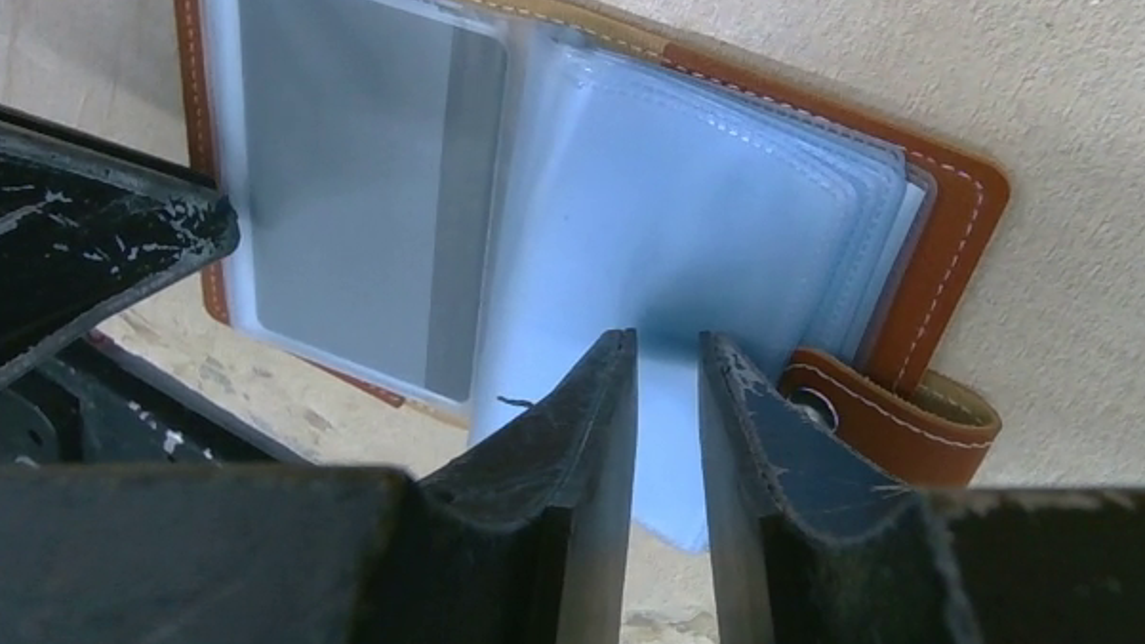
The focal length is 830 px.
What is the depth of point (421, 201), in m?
0.163
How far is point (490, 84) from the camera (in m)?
0.148
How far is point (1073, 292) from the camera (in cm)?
12.9
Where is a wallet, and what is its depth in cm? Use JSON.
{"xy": [517, 176], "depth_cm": 15.0}
